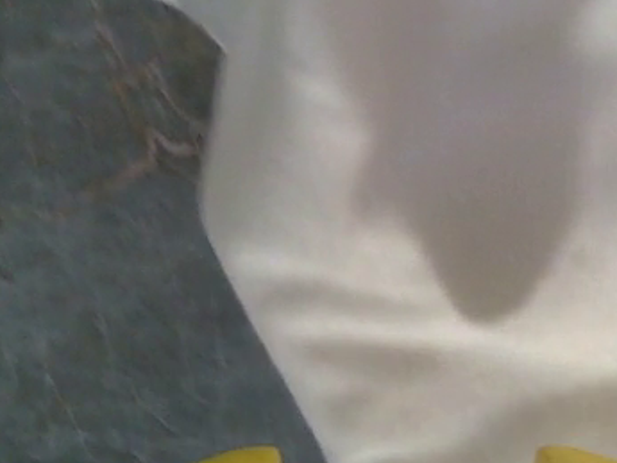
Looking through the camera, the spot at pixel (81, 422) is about 20 centimetres away.
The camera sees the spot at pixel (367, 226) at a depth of 15 centimetres.
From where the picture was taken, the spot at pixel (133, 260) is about 18 centimetres away.
